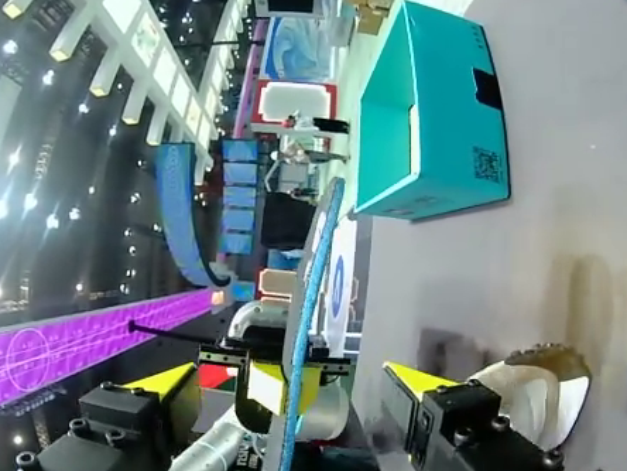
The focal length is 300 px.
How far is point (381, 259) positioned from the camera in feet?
2.963

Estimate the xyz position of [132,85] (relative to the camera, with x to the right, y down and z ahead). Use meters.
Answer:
(-4.587, -4.045, 6.057)

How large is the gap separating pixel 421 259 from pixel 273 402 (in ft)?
1.689

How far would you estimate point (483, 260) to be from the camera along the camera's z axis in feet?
1.266

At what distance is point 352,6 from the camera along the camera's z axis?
3387 millimetres

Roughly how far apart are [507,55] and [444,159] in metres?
0.210

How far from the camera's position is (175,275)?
27.979 feet

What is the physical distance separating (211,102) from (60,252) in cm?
616.0

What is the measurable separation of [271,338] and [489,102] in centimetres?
40.6

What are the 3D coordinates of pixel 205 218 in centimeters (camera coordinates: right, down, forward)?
(-302.9, -51.3, 806.3)

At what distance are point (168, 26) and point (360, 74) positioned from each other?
19.332ft

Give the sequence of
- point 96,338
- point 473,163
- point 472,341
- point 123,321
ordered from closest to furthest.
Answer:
point 473,163 → point 472,341 → point 96,338 → point 123,321

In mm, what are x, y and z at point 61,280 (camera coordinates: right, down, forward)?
(-5484, 868, 4781)

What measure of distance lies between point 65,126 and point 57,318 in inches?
162.86

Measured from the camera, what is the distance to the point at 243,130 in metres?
8.240

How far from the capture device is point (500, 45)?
31.1 centimetres

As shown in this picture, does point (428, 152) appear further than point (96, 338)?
No

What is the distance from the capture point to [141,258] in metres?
7.449

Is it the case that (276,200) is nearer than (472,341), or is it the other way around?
(472,341)

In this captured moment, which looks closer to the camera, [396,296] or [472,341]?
[472,341]

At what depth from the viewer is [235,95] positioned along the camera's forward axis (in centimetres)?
844.7

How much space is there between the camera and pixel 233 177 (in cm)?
799.4

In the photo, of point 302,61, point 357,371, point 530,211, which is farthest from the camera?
point 302,61
